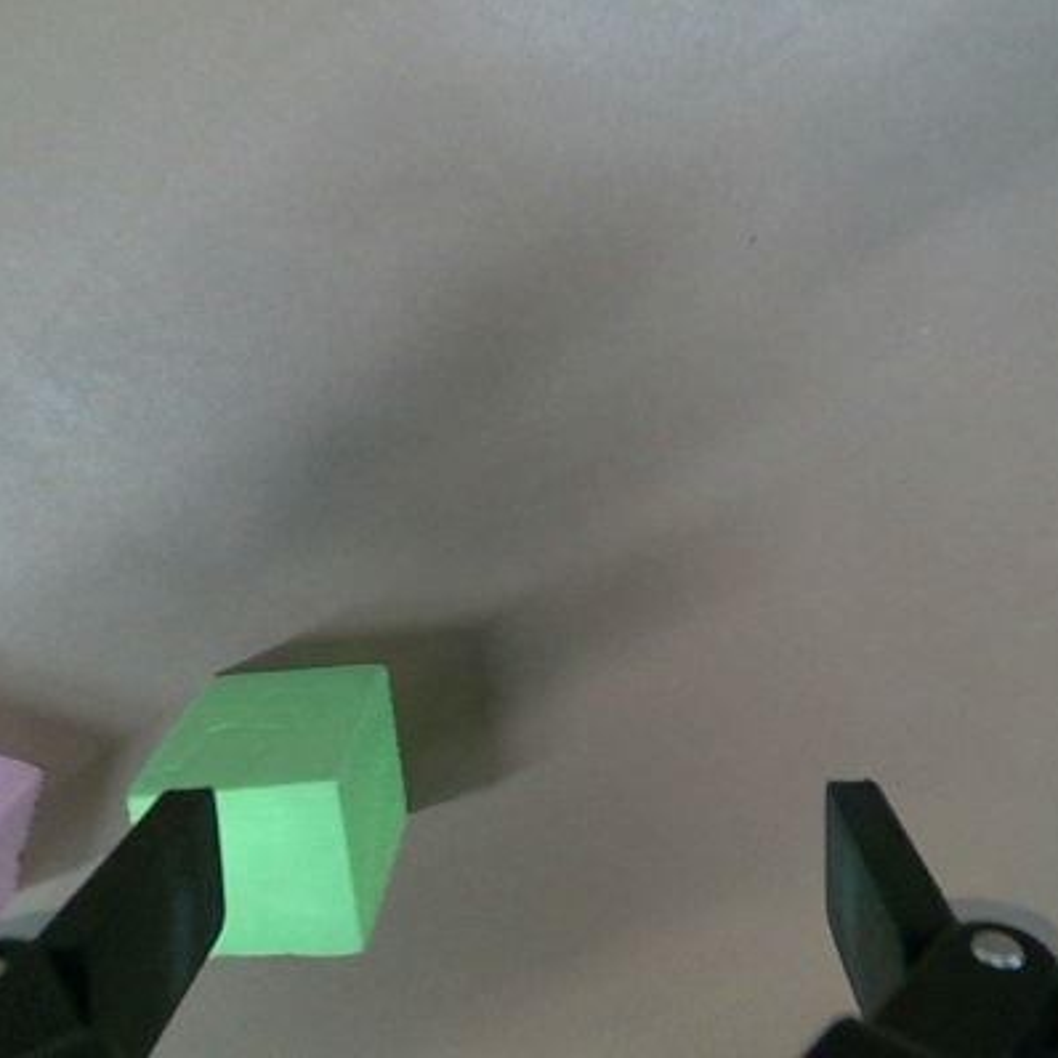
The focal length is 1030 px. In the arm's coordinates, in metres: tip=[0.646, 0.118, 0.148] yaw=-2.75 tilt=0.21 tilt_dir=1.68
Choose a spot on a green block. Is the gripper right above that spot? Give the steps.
Green block: pixel (283, 809)
Spot straight below the gripper: (582, 463)
Error right in the image ≈ -0.080 m
Error up in the image ≈ -0.081 m
Image right, in the arm's axes = (cos(yaw), sin(yaw)) = (cos(-2.75), sin(-2.75)) = (-0.924, -0.382)
Image up, in the arm's axes = (-sin(yaw), cos(yaw)) = (0.382, -0.924)
Move = error right × image right + error up × image up = -0.080 × (-0.924, -0.382) + (-0.081) × (0.382, -0.924) = (0.043, 0.105) m
Target = tip + move = (0.646, 0.118) + (0.043, 0.105) = (0.689, 0.223) m
Distance to move = √(0.043² + 0.105²) = 0.113 m
Lined up (within 0.02 m)? 0.113 ≥ 0.02, so no
